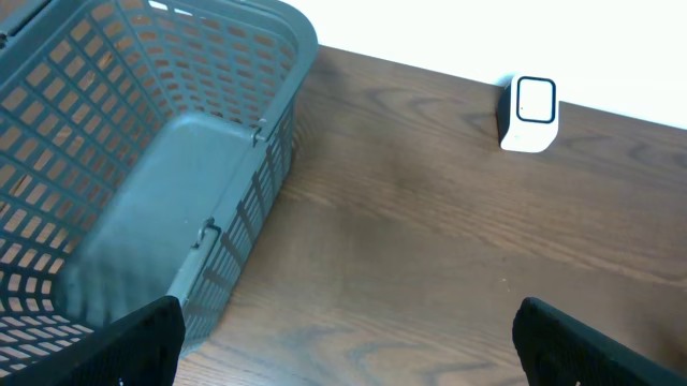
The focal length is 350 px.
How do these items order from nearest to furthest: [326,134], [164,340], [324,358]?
[164,340]
[324,358]
[326,134]

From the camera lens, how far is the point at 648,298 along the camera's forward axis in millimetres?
565

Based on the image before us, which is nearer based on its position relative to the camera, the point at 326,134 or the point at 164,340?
the point at 164,340

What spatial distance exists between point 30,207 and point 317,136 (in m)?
0.416

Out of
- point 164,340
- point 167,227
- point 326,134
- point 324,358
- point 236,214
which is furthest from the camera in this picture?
point 326,134

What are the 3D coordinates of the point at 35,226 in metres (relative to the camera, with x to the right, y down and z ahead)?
(-0.386, 0.042, 0.430)

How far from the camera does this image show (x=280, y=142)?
0.409 meters

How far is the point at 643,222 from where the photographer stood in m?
0.619

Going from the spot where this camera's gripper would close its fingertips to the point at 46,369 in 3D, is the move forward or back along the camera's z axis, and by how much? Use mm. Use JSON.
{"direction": "back", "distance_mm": 35}

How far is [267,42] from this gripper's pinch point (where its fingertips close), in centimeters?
39.2

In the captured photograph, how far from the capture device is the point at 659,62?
0.597 metres

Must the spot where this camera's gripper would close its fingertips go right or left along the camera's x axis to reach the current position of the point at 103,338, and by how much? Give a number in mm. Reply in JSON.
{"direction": "left", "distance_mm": 49}

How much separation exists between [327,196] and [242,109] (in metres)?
0.198

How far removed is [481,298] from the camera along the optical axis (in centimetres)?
54.7

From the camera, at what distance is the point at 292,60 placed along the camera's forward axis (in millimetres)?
408

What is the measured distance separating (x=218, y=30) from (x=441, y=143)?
1.387 feet

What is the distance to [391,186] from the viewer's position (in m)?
0.615

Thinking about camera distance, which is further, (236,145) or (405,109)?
(405,109)

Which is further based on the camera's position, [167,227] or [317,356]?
[167,227]

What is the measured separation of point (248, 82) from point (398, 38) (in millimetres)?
344

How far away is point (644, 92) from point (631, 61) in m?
0.092

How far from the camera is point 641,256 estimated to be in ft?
1.947

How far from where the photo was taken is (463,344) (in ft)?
1.701

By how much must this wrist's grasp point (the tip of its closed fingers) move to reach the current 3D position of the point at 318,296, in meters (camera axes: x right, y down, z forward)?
(-0.040, 0.124, 0.436)

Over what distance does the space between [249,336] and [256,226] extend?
6.38 inches

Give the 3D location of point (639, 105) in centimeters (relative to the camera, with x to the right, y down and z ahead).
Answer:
(58.5, -17.4, 68.7)

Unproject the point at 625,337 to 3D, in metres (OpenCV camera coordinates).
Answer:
(0.435, 0.225, 0.537)
